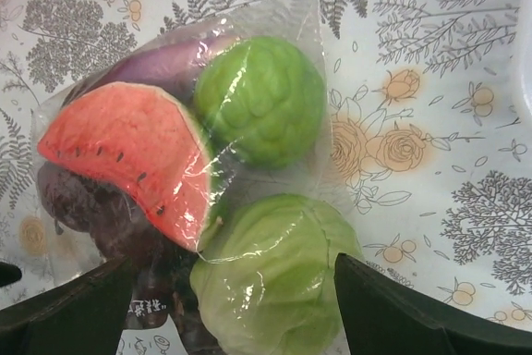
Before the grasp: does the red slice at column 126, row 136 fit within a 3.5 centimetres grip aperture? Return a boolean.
false
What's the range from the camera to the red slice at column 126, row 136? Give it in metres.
It's roughly 0.206 metres from the lens.
